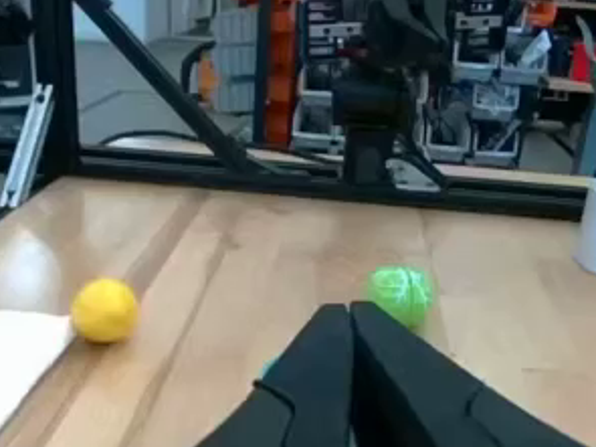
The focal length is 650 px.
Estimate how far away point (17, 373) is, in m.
0.37
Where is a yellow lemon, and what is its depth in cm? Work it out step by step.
Pixel: (106, 306)
Edges: (71, 311), (136, 311)
Size in pixels = 136 - 71 = 65 px
Actual size: about 4.0 cm
Distance from the camera = focal length * actual size / size in pixels = 650 * 4.0 / 65 = 40.0 cm
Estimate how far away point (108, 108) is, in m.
3.47
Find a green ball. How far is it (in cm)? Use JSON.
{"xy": [396, 284], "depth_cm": 43.8}
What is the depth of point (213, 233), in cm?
59.1
